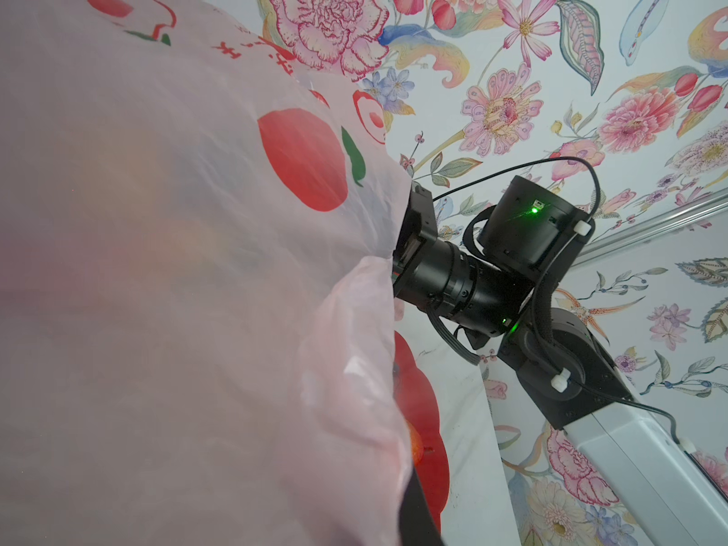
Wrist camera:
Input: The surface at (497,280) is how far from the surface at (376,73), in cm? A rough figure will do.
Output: My estimate is 36 cm.
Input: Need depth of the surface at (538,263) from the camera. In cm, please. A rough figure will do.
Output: Approximately 23 cm.
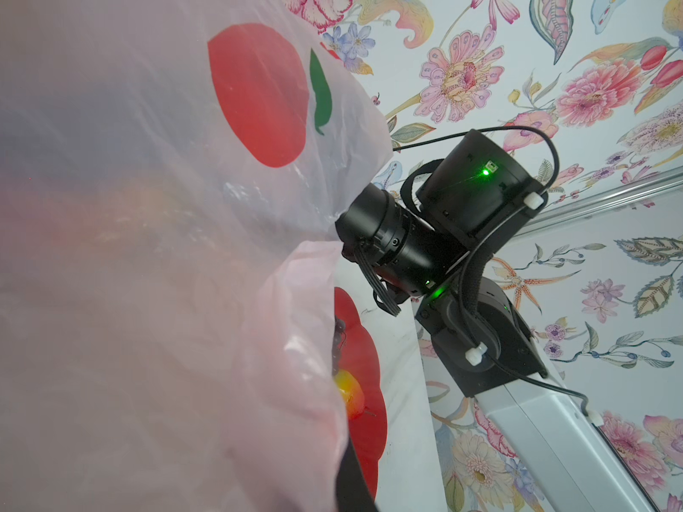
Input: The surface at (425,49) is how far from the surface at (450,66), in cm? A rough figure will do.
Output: My estimate is 6 cm.
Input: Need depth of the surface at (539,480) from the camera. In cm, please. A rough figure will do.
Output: Approximately 23 cm.
